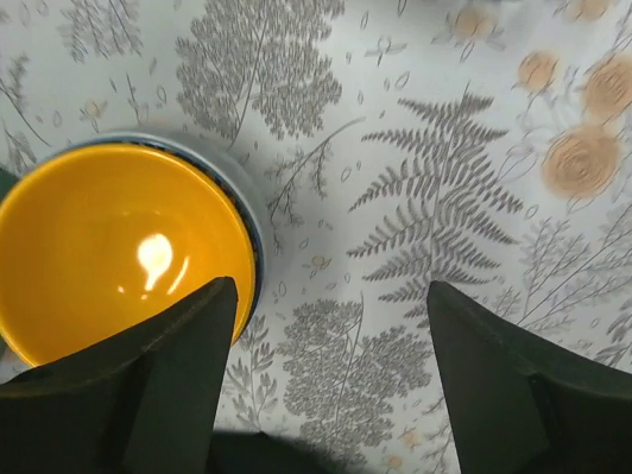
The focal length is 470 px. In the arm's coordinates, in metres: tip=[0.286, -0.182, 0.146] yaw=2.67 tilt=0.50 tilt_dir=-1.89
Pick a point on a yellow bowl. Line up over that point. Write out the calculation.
Yellow bowl: at (111, 233)
Going straight down, the gripper lands at: (352, 179)
Offset right in the image ≈ -0.113 m
Offset up in the image ≈ -0.013 m
Image right, in the arm's axes = (cos(yaw), sin(yaw)) = (cos(2.67), sin(2.67)) = (-0.891, 0.454)
Image up, in the arm's axes = (-sin(yaw), cos(yaw)) = (-0.454, -0.891)
Move = offset right × image right + offset up × image up = -0.113 × (-0.891, 0.454) + (-0.013) × (-0.454, -0.891) = (0.107, -0.040) m
Goal = tip + move = (0.286, -0.182) + (0.107, -0.040) = (0.393, -0.222) m
Distance to move = √(0.107² + (-0.040)²) = 0.114 m
Lined up already (within 0.02 m)? 0.114 ≥ 0.02, so no
